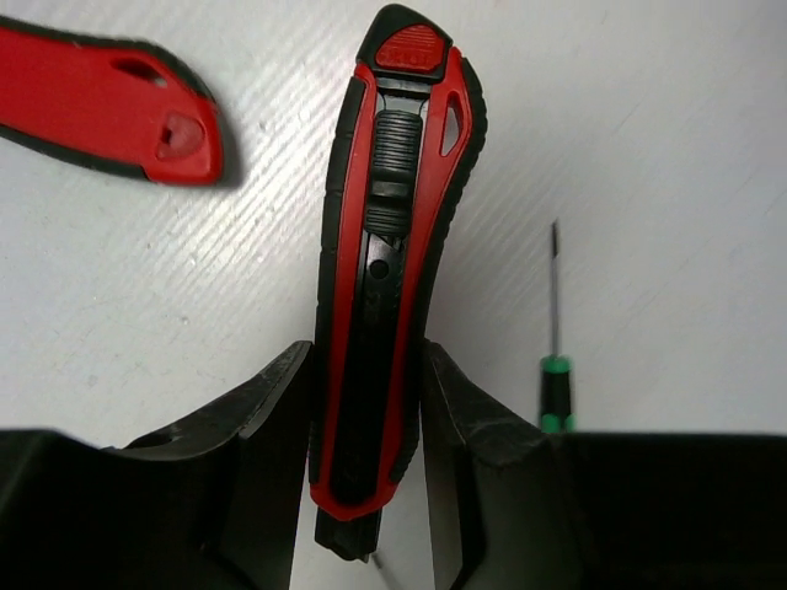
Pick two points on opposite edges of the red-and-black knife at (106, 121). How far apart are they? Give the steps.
True size ≈ 3.7 cm
Opposite edges: (98, 168), (121, 39)
Apparent size = sqrt((121 - 98)^2 + (168 - 39)^2) = 131 px
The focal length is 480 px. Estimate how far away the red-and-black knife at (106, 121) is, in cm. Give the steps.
Distance = focal length * true size / apparent size = 480 * 3.7 / 131 = 13.6 cm
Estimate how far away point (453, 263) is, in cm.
17.0
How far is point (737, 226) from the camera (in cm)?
17.4
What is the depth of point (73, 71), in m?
0.133
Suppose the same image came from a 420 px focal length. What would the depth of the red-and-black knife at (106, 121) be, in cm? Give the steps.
Distance = focal length * true size / apparent size = 420 * 3.7 / 131 = 11.9 cm
